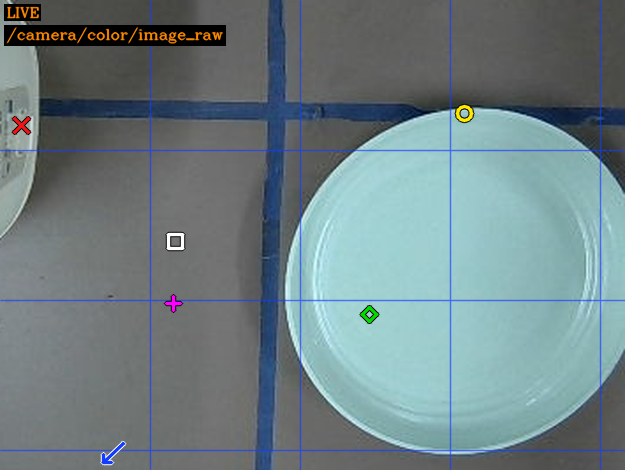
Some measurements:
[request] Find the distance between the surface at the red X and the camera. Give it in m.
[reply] 0.366 metres
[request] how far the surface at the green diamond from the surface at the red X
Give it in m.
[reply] 0.226 metres
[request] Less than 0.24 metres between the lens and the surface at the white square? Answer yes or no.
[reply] no
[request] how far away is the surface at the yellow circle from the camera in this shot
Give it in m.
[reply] 0.449 metres
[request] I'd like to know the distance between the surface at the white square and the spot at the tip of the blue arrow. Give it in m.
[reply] 0.147 metres
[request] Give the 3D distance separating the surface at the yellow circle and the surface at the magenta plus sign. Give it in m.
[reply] 0.199 metres
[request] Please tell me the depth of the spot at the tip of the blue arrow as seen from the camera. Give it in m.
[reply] 0.498 metres
